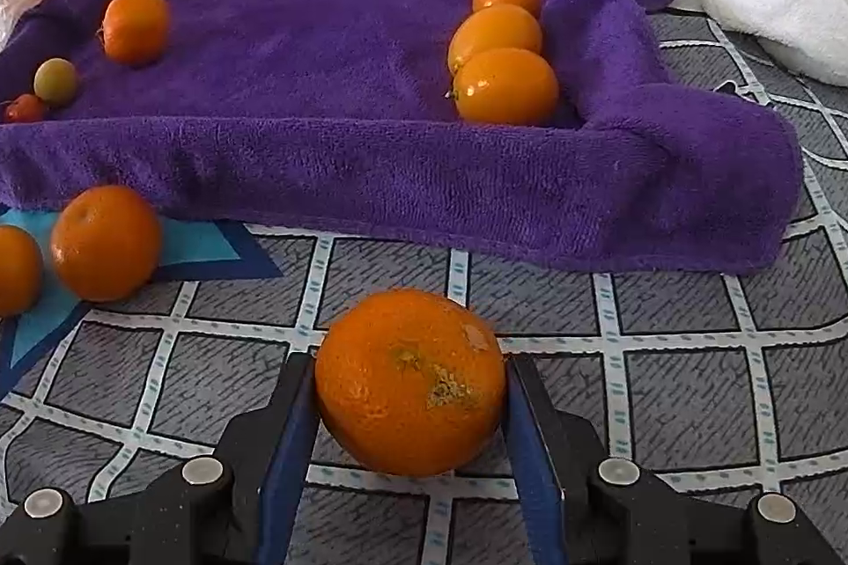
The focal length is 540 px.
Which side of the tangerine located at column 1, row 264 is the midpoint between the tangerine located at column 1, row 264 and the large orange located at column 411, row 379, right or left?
Right
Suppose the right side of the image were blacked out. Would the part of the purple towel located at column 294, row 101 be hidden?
No
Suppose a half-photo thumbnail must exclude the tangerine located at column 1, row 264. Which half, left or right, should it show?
Right
